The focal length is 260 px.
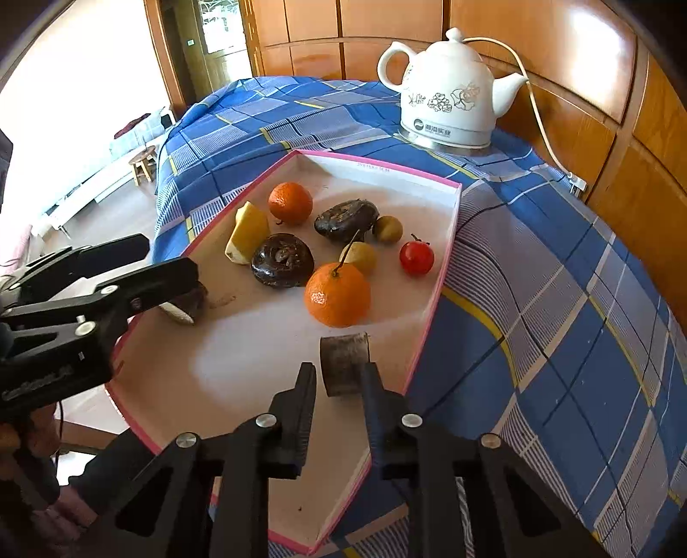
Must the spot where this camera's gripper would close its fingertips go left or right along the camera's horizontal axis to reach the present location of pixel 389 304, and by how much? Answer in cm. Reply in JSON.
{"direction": "right", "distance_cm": 3.5}

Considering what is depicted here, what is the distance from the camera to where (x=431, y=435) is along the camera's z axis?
68mm

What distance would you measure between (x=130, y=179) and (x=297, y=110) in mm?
2098

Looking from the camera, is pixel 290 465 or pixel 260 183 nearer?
pixel 290 465

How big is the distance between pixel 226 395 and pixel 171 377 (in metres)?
0.050

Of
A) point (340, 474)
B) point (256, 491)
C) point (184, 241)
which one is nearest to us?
point (256, 491)

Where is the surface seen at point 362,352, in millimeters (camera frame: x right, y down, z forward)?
(13, 27, 132)

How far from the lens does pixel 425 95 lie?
260 millimetres

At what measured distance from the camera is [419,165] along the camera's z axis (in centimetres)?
28.8

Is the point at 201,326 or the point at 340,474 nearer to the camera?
the point at 340,474

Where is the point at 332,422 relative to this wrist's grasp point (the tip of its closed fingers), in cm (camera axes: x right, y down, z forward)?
(-0.4, 3.6, 1.4)

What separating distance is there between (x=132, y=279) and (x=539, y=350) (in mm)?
261

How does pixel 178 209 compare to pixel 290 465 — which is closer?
pixel 290 465

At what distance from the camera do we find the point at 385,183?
0.252m

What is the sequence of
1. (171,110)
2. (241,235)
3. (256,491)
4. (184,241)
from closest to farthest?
(256,491) → (241,235) → (184,241) → (171,110)

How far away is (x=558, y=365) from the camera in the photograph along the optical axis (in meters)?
0.151

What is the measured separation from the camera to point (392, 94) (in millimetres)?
496

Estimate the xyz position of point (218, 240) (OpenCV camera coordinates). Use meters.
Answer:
(-0.107, -0.054, 0.217)

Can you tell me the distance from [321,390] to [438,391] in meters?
0.072

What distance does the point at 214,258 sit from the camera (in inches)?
8.47

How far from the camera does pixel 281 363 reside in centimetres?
16.4

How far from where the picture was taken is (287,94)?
0.557m

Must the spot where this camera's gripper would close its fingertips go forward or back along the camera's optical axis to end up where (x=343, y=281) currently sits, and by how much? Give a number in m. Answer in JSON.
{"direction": "forward", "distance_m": 0.024}

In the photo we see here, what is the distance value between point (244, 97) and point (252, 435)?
2.859ft

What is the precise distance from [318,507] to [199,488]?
0.317 feet

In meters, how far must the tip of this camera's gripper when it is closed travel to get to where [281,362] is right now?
0.052

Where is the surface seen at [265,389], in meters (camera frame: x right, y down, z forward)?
(-0.046, 0.057, 0.156)
